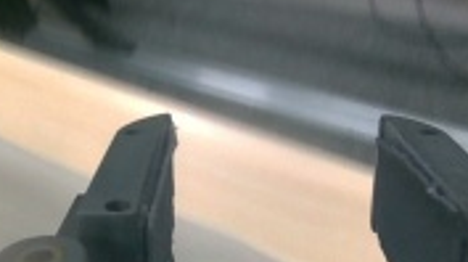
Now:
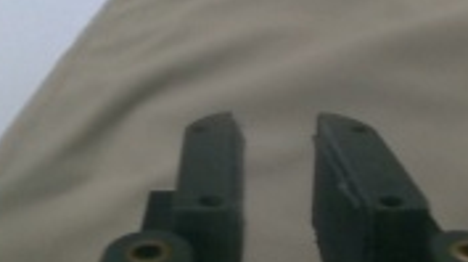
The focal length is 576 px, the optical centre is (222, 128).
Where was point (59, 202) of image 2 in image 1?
out of view
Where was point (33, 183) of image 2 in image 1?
out of view
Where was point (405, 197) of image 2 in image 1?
on the gripper
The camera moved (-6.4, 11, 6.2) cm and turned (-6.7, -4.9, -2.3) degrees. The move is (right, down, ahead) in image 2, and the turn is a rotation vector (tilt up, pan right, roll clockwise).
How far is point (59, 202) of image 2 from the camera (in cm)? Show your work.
Match in image 1: out of view, so can't triangulate
Depth by eye ≈ 19.3 cm
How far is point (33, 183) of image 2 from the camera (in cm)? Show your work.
Match in image 1: out of view, so can't triangulate
Depth by eye ≈ 19.9 cm
